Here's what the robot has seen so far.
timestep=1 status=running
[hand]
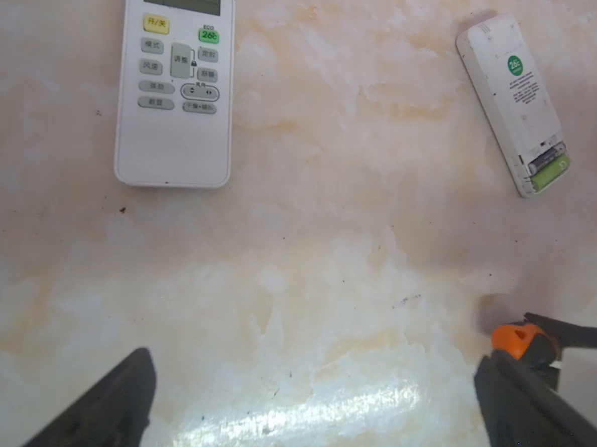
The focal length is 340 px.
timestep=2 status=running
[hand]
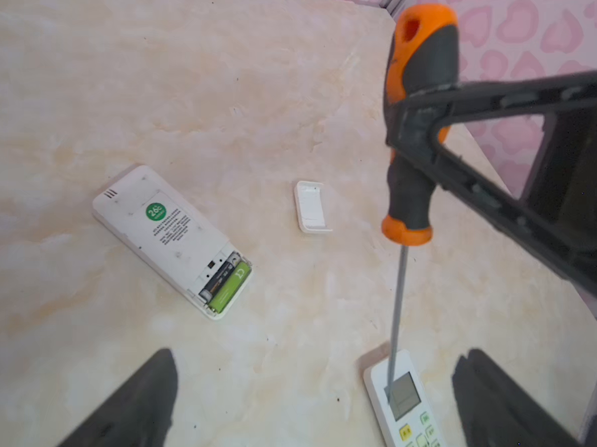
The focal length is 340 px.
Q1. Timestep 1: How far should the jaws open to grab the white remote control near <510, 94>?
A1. Roughly 5.3 cm.

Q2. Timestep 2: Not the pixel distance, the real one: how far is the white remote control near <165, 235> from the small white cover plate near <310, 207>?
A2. Roughly 15.0 cm.

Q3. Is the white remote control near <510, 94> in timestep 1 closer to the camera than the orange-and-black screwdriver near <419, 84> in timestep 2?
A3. Nope.

